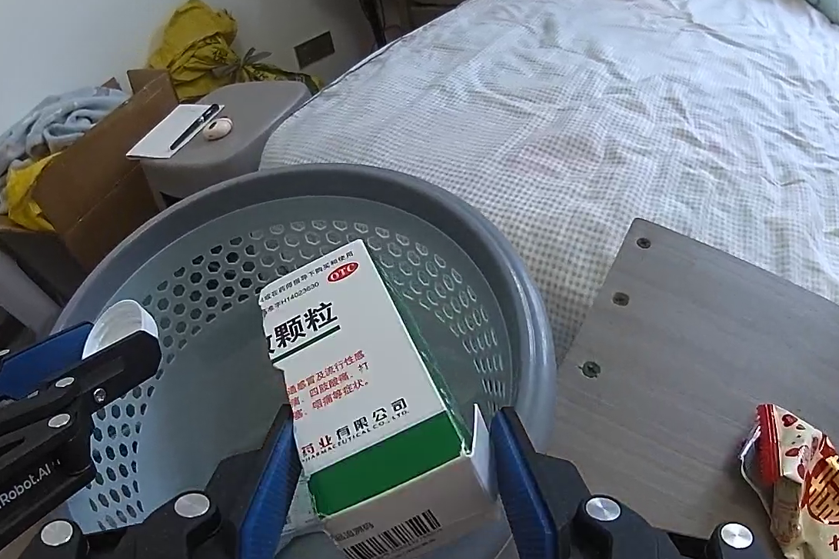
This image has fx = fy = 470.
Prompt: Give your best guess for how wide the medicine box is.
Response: Approximately 3.7 cm.

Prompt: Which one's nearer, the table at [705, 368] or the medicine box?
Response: The medicine box.

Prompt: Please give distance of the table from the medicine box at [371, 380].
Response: Approximately 15.7 cm.

